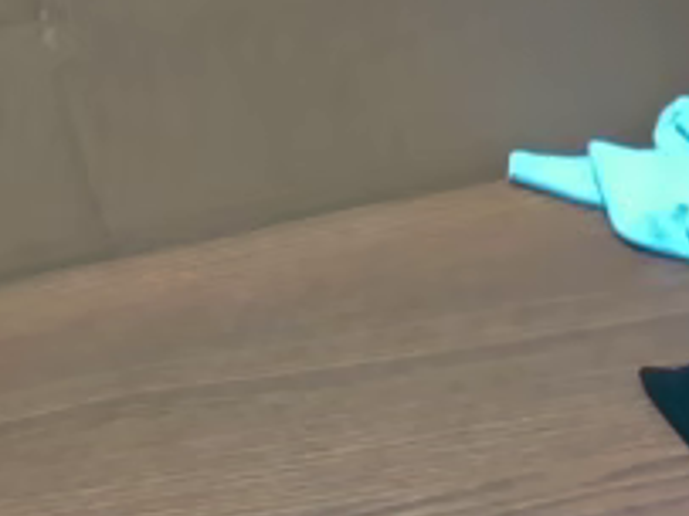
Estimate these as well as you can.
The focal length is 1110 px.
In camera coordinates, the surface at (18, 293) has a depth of 24.3 inches.
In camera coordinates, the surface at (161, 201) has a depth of 24.9 inches.
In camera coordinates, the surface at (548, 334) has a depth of 19.2 inches.
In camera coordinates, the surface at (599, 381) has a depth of 17.9 inches.
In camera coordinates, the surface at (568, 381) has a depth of 18.0 inches.
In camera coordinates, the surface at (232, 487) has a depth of 16.9 inches.
